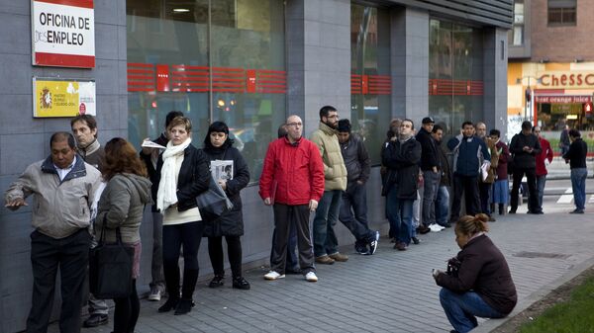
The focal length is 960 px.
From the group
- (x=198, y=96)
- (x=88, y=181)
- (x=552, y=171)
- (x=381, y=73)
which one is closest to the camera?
(x=88, y=181)

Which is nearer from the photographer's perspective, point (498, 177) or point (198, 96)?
point (198, 96)

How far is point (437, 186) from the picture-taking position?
1622 centimetres

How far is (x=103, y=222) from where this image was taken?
7840 mm

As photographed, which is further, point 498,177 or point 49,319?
point 498,177

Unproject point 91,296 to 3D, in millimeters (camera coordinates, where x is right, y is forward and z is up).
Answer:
(-1863, 8742, -1185)

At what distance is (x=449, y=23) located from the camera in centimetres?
1941

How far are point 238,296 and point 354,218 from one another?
3.49 m

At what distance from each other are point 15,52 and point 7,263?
1.81 metres

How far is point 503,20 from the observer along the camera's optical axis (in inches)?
842

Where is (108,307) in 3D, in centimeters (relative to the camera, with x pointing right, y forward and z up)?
(-184, 938, -138)

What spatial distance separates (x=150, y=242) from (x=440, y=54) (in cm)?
1026

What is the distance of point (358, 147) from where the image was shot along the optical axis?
1309 cm

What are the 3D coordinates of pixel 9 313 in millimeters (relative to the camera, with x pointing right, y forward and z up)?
(-2469, 8273, -1266)

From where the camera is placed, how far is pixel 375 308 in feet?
31.4

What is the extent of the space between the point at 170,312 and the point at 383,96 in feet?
27.3

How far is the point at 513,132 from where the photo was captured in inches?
1447

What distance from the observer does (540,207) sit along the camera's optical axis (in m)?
19.9

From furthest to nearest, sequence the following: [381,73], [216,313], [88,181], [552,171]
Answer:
1. [552,171]
2. [381,73]
3. [216,313]
4. [88,181]

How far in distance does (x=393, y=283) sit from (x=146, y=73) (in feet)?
12.1

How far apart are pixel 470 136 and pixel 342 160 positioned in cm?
587

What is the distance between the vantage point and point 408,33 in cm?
1680

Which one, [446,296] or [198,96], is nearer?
[446,296]
